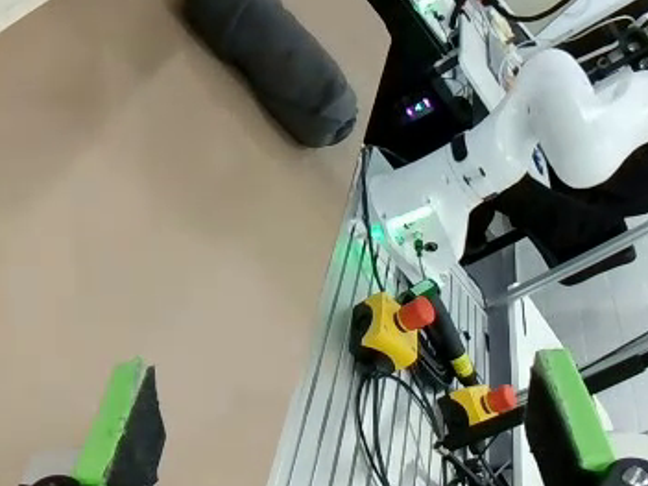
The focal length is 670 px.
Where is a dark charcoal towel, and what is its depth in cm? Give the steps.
Pixel: (235, 12)
Edge pixels: (246, 77), (301, 25)
Span in pixels = √((301 - 246)² + (77 - 25)²) = 76 px
Physical span ≈ 7.1 cm
Distance = focal length · physical span / span in pixels = 670 · 7.1 / 76 = 62.6 cm
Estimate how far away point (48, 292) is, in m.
0.345
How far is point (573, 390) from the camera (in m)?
0.116
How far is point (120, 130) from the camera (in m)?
0.459
